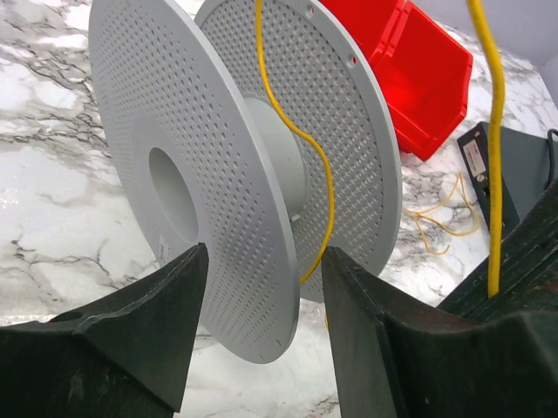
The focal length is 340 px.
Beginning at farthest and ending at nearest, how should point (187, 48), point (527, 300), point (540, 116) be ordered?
point (540, 116)
point (187, 48)
point (527, 300)

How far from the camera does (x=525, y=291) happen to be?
0.219 ft

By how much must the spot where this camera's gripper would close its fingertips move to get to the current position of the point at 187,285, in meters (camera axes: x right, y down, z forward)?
(-0.025, 0.005, -0.035)

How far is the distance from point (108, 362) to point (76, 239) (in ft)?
0.733

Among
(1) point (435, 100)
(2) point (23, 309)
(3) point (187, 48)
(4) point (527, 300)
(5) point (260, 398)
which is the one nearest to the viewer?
(4) point (527, 300)

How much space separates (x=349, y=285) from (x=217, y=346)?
0.189 m

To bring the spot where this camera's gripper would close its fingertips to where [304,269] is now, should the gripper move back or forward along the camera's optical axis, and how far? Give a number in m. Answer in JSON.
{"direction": "forward", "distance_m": 0.056}

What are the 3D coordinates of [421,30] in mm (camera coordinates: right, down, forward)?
(190, -247, 457)

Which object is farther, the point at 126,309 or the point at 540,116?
the point at 540,116

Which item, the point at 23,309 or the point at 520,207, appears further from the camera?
the point at 520,207

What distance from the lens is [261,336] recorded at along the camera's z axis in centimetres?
15.4

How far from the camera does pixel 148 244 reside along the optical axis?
0.268 meters

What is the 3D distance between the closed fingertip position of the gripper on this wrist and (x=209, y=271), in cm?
3.3

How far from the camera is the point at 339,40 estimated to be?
0.137 meters

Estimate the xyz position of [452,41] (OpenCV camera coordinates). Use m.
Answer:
(0.231, -0.232, 0.455)

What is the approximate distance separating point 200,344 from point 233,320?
106 millimetres

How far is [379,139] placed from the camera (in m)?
0.141

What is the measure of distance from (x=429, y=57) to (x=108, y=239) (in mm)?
471

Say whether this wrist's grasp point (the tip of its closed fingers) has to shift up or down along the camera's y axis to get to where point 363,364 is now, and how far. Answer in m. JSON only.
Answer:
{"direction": "down", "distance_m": 0.019}

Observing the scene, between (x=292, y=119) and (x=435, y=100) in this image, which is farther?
(x=435, y=100)

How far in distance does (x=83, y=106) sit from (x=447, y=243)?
410 mm

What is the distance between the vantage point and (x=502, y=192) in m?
0.435

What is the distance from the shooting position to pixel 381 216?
156mm

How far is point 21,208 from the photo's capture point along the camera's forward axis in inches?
9.57

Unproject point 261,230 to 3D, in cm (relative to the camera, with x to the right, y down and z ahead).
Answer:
(-0.7, 0.6, 11.9)

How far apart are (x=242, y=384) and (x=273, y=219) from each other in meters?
0.195

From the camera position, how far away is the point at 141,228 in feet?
0.816
